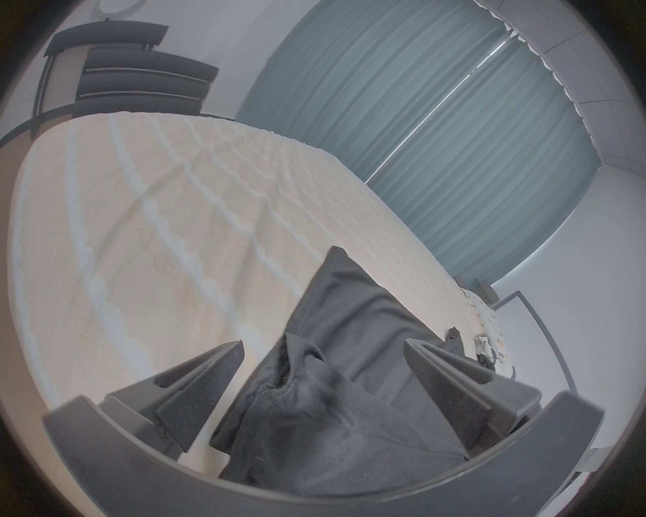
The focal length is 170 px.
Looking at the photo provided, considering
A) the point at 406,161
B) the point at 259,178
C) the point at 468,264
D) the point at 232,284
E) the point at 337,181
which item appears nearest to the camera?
the point at 232,284

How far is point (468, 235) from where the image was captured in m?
1.362

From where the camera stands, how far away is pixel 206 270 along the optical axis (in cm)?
13.5

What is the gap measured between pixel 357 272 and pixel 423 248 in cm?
94.3

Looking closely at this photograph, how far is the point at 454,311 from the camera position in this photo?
0.612 m

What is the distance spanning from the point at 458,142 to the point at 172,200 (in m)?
1.836

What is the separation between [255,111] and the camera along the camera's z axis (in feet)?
5.254

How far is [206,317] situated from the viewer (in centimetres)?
11.3

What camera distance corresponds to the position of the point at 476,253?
1.406 meters

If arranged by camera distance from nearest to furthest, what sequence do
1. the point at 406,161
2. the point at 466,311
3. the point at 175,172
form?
the point at 175,172, the point at 466,311, the point at 406,161

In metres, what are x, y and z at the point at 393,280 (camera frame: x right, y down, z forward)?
(0.159, 0.051, 0.378)

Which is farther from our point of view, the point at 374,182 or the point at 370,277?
the point at 374,182

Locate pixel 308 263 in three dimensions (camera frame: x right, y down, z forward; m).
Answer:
(-0.019, 0.007, 0.233)

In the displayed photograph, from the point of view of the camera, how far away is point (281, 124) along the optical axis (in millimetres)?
1550

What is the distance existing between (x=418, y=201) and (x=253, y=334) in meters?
1.659

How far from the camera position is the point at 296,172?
0.428m

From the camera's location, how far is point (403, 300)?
0.352 metres

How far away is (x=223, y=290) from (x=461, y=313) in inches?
38.13

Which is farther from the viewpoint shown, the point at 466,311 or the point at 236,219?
the point at 466,311

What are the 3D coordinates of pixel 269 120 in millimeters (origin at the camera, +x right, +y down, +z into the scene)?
(-592, -1543, 1590)

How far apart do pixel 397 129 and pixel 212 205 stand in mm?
1650

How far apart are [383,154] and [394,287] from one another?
1424 millimetres

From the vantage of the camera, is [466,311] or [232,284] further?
[466,311]
